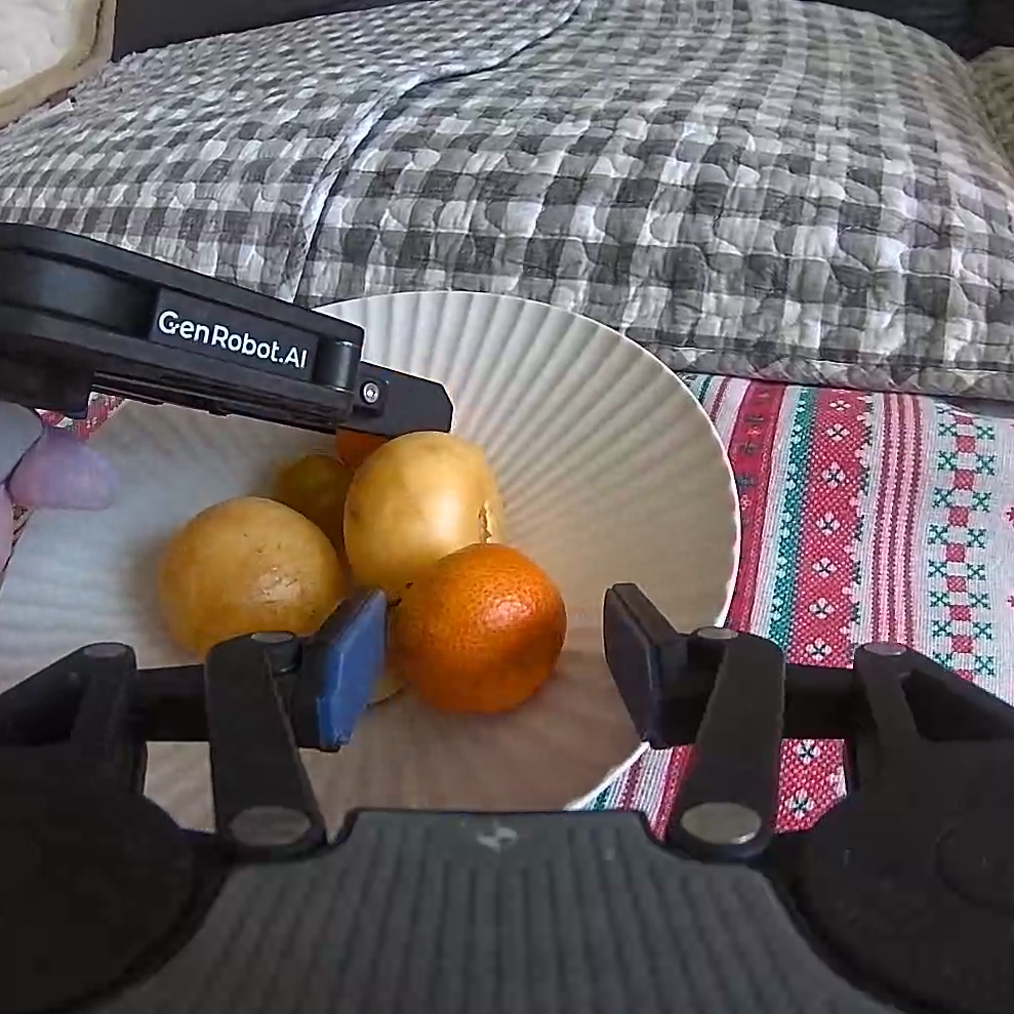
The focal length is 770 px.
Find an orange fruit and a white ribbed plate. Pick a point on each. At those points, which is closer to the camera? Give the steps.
Orange fruit: pixel (475, 637), depth: about 15.4 cm
White ribbed plate: pixel (611, 465), depth: about 21.3 cm
Comparison: 15.4 < 21.3
Closer: orange fruit
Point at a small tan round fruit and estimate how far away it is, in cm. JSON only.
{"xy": [246, 568], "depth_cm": 18.4}
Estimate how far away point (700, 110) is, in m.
0.34
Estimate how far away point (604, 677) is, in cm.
15.9
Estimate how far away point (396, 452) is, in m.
0.19
